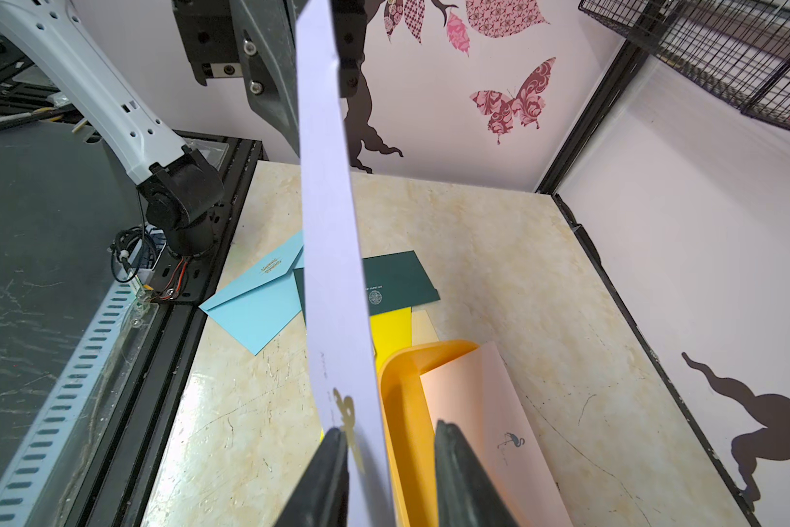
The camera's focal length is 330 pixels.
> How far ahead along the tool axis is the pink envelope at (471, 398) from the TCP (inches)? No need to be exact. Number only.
8
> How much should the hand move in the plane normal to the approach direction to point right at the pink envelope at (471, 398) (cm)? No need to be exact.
9 to the right; 22 down
